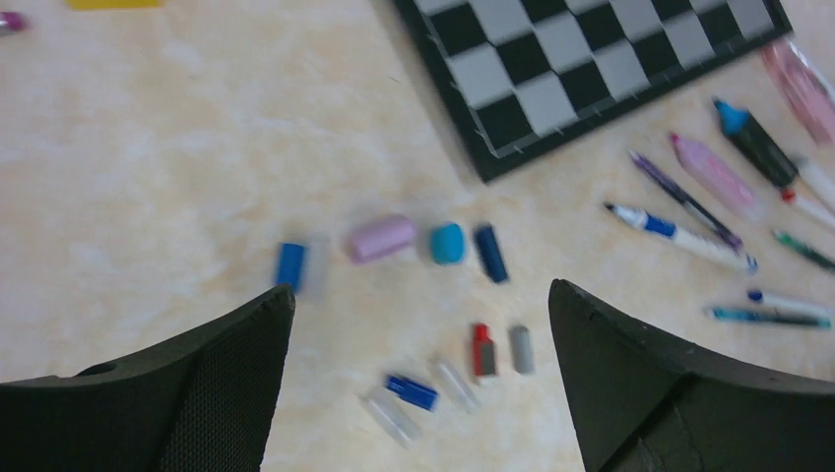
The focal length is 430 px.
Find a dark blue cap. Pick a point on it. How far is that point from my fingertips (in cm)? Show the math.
Where the fingertips would meet: at (424, 291), depth: about 14.9 cm
Dark blue cap: at (485, 236), depth: about 29.1 cm
Ahead = object depth - fingertip depth = 29.1 - 14.9 = 14.2 cm
Right of the fingertips: about 4.2 cm
Down from the fingertips: about -1.9 cm
Total distance = sqrt(ahead^2 + right^2 + down^2) = sqrt(14.2^2 + 4.2^2 + (-1.9)^2) = 14.9 cm
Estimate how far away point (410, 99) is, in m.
0.299
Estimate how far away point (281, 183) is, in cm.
27.5
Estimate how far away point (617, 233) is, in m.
0.325
